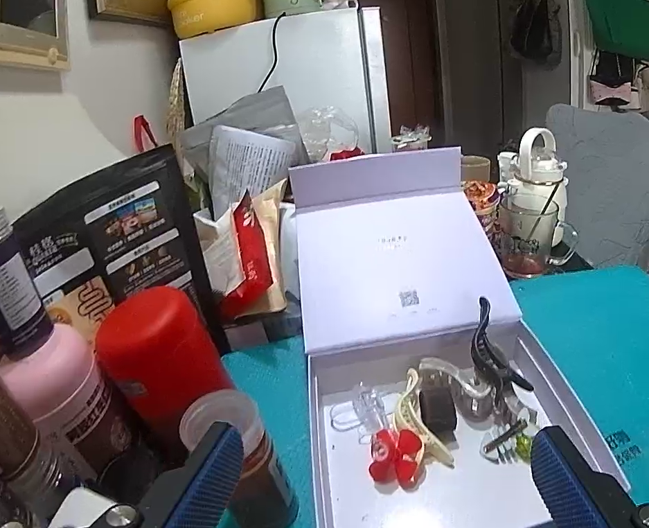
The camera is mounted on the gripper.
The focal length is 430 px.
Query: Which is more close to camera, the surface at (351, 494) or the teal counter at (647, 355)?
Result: the surface at (351, 494)
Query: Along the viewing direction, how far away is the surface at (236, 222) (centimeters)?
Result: 53.6 cm
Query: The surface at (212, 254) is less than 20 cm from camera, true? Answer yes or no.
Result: no
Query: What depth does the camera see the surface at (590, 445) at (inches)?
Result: 10.4 in
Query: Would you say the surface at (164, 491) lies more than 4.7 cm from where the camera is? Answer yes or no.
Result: yes
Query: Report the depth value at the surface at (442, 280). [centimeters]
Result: 44.0 cm
